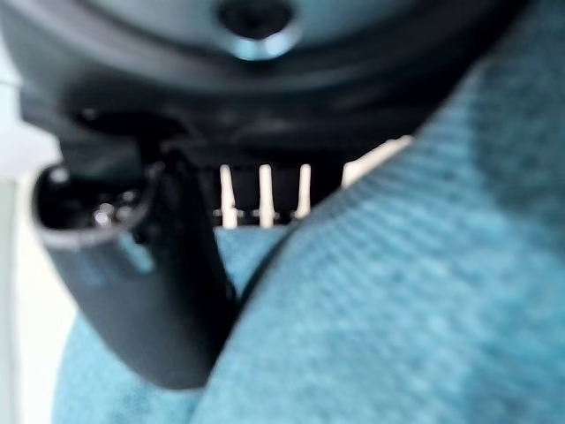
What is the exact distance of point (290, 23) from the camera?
1.57 inches

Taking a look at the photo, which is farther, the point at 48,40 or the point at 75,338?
the point at 75,338

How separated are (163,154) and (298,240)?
39 millimetres

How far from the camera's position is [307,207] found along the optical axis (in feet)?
0.471

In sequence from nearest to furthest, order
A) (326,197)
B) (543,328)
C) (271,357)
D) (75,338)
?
(543,328) < (271,357) < (75,338) < (326,197)

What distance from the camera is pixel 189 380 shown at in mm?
91

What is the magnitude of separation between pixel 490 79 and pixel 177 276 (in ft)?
0.284

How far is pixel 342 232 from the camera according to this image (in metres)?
0.060

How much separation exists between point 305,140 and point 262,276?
0.042 metres

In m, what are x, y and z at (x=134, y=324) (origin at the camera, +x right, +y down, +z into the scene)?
(-0.039, 0.027, 0.071)

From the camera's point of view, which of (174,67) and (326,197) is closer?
(174,67)

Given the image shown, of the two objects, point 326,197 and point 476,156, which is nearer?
point 476,156

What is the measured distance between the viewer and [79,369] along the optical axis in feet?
0.253

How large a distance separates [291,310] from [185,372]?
0.172 feet

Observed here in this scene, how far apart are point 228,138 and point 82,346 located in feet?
0.247

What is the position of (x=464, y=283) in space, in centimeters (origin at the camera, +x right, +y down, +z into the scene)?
(2.9, 1.0, 4.3)

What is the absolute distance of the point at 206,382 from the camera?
0.304 feet

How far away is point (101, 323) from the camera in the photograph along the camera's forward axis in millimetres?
70

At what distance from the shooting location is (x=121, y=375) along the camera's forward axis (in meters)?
0.073

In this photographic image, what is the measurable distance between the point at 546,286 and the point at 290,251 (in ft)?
0.157

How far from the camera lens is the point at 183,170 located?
0.066 meters

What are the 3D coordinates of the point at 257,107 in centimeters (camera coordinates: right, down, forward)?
(-0.5, -2.2, 5.2)

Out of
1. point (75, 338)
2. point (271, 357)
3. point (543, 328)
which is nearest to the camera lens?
point (543, 328)
